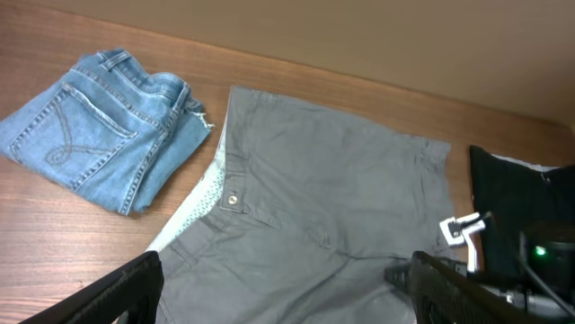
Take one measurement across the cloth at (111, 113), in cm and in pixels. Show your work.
Real size ~ 23.2 cm
Edge pixels: (71, 190), (138, 63)
Apparent size = sqrt((138 - 71)**2 + (190 - 63)**2) = 144 px
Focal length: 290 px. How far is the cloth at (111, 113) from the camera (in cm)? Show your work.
Depth = focal length * real size / apparent size = 290 * 23.2 / 144 = 46.7 cm
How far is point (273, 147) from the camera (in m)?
0.57
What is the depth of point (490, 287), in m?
0.34
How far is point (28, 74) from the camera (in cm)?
49.9
